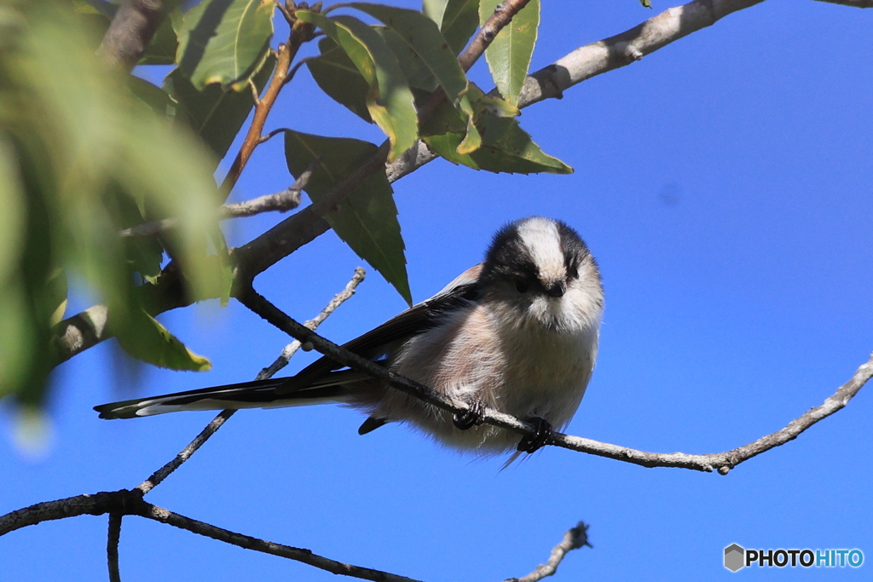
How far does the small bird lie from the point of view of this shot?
I'd estimate 20.9 cm.
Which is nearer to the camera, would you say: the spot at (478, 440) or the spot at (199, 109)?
The closer one is the spot at (199, 109).
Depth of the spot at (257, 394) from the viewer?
I'd estimate 19.9 cm.
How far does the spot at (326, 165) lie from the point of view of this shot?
The camera is 14.4 cm from the spot at (326, 165).
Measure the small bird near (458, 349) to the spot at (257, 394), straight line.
I'd say 4.6 cm.
